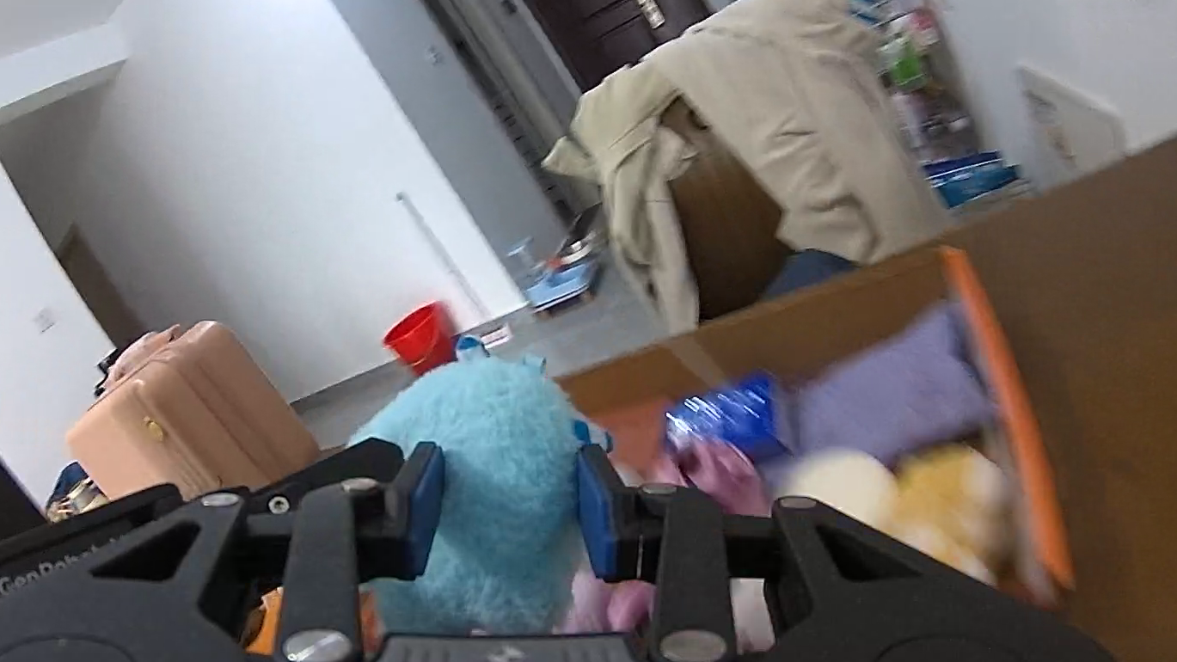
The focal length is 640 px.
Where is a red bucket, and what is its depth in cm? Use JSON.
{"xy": [417, 334], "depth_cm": 304.7}
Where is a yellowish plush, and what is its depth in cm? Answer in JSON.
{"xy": [937, 489], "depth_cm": 20.4}
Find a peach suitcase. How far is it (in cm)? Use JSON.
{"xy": [189, 420], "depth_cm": 59.6}
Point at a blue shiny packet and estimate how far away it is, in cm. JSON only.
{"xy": [731, 412], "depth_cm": 35.4}
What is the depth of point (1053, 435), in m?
0.226
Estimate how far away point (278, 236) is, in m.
3.274
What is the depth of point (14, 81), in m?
2.373
